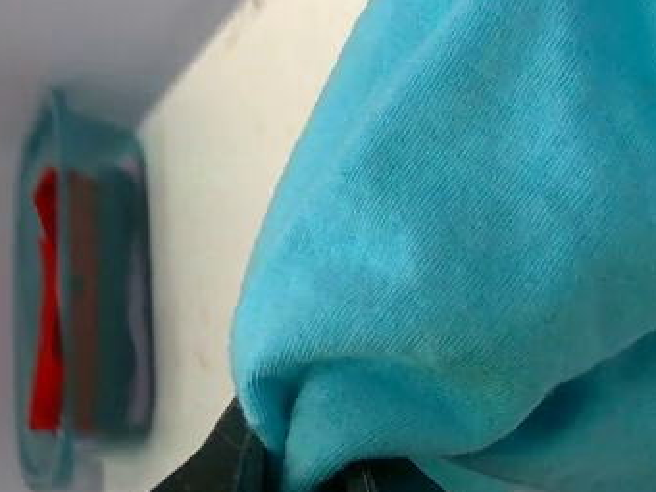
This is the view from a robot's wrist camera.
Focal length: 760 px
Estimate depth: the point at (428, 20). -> 10.9 centimeters
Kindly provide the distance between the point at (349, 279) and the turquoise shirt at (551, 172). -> 2.9 centimeters
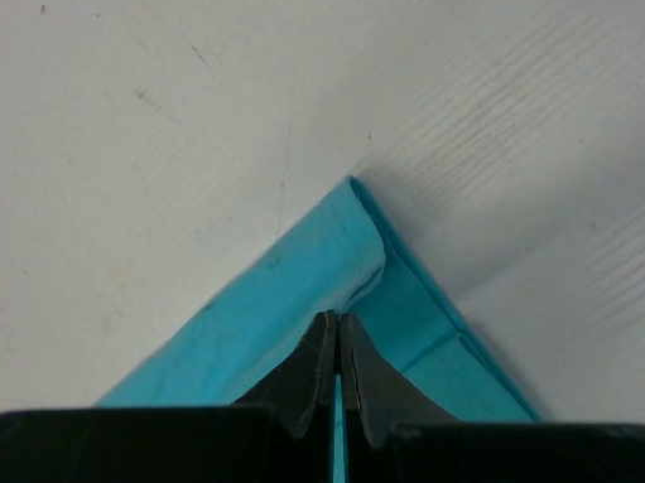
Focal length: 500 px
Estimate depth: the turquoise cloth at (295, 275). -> 23.7 centimeters
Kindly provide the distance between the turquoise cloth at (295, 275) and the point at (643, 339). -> 14.9 centimeters
